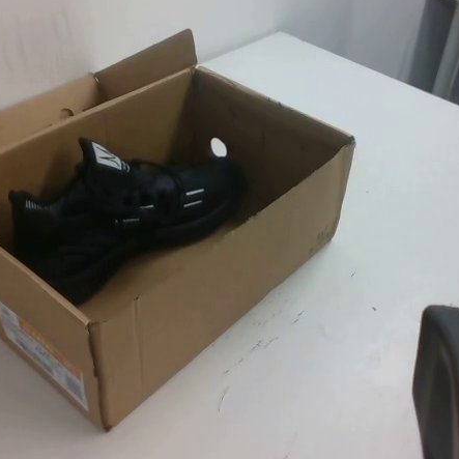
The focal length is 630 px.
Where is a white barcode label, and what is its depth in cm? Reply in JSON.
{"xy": [20, 332], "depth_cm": 50.1}
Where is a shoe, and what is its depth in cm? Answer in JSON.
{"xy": [123, 209], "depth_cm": 57.9}
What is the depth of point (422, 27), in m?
1.486
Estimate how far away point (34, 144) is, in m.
0.574
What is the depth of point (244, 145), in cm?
69.0
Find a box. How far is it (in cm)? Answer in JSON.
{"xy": [155, 107], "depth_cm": 67.5}
